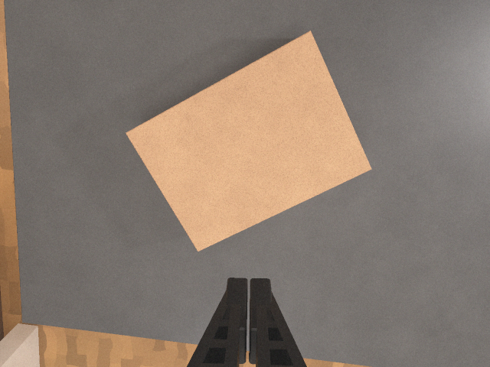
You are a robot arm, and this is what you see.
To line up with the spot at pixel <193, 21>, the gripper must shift left.
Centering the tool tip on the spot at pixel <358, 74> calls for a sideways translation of 4.6 inches right.
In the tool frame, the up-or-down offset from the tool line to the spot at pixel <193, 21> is 5.4 inches up.
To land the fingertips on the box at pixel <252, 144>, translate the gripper 0.0 inches right, 0.5 inches up and 9.4 inches forward.
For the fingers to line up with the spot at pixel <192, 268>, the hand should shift 3.0 inches left.
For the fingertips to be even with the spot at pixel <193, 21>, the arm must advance 11.6 inches.
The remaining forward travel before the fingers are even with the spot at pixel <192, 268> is 11.6 inches.
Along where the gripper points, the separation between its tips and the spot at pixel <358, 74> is 11.6 inches.
